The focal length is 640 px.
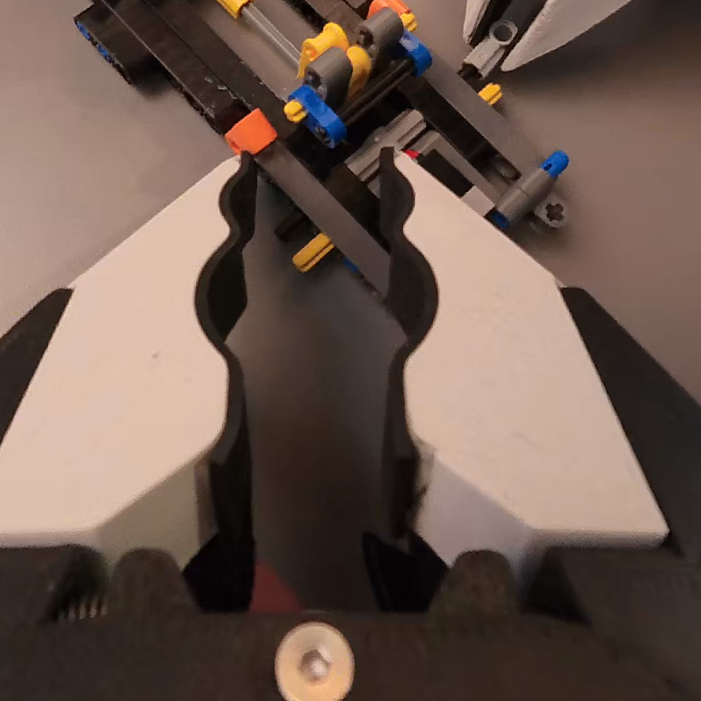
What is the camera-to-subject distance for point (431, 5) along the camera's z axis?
16.6 cm

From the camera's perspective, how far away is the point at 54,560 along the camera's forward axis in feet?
0.210

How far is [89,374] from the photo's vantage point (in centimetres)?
8.0

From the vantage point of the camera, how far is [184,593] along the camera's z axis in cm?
6.2

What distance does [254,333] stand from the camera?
15.2 centimetres

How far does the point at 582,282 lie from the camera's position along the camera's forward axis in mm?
167
